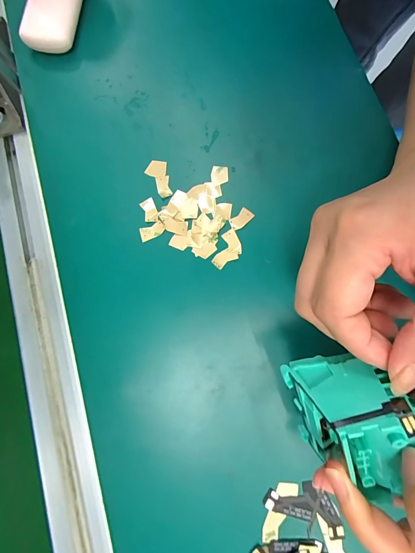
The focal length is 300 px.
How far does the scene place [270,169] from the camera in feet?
0.793

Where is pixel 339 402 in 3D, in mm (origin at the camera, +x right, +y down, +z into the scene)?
(62, 55, 154)

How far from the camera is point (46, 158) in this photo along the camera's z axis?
252mm

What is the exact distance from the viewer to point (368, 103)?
239 millimetres

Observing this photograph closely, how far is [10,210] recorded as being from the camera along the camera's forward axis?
0.250 meters

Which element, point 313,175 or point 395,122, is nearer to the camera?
point 313,175

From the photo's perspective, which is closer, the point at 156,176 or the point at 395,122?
the point at 156,176

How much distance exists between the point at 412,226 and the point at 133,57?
26.8 cm

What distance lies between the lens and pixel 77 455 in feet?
0.792

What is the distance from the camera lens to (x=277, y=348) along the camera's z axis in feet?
0.802

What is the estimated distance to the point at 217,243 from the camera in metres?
0.241

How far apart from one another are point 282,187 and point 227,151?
0.183 feet

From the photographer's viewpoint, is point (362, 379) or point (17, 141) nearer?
point (362, 379)

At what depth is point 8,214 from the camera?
0.816 feet

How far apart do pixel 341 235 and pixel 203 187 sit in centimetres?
13.9

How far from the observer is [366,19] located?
1.587 feet

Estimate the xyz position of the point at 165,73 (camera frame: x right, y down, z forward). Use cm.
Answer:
(-3.8, -18.4, 24.0)

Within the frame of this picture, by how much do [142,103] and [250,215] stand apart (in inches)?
5.38

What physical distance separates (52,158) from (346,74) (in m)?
0.276

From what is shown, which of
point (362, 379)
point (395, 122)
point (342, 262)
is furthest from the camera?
point (395, 122)

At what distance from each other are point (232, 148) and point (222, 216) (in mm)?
61

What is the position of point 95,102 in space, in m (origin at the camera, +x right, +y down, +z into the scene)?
(-0.100, -0.160, 0.249)

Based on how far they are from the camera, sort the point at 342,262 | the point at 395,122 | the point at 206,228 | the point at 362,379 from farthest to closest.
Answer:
1. the point at 395,122
2. the point at 206,228
3. the point at 362,379
4. the point at 342,262
